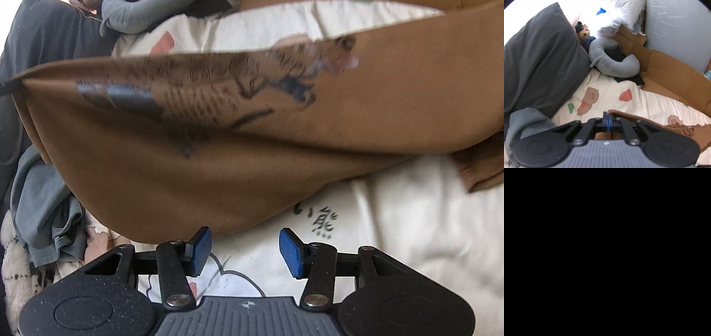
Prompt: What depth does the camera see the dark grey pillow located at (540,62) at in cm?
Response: 30.1 cm

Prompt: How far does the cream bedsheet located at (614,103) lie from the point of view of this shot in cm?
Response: 44.0 cm

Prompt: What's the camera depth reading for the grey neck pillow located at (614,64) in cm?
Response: 45.8 cm

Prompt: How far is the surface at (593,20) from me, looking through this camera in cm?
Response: 47.0 cm

